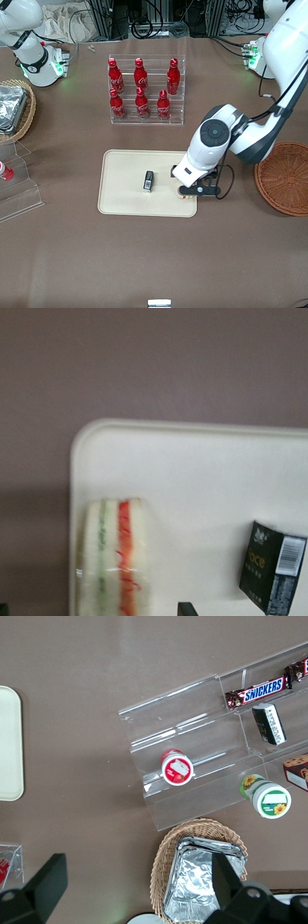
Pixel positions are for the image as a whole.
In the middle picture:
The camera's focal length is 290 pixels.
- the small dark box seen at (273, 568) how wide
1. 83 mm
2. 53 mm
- 2
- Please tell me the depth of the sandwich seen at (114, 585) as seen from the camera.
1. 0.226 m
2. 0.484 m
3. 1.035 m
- 1
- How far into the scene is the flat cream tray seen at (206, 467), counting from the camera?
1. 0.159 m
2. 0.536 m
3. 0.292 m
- 3
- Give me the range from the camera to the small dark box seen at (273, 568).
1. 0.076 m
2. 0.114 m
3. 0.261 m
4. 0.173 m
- 3
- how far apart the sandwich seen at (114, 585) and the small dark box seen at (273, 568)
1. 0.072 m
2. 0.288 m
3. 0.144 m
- 3
